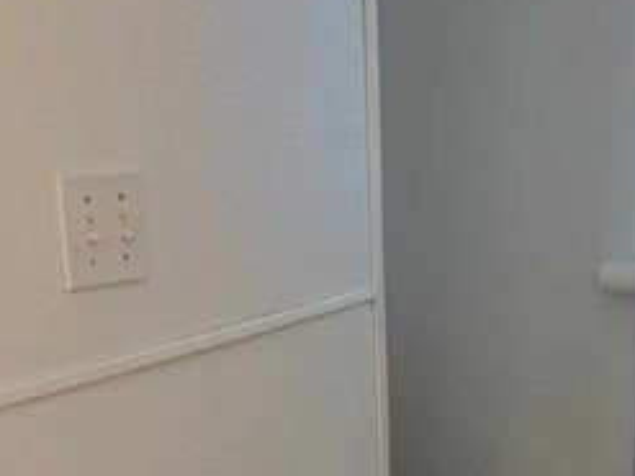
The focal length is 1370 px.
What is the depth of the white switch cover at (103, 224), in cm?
138.0
